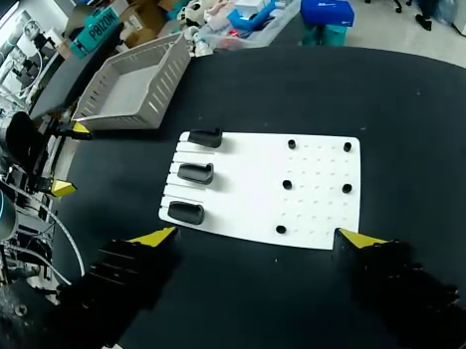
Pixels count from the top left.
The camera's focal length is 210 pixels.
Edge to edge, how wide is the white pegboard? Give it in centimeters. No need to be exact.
16
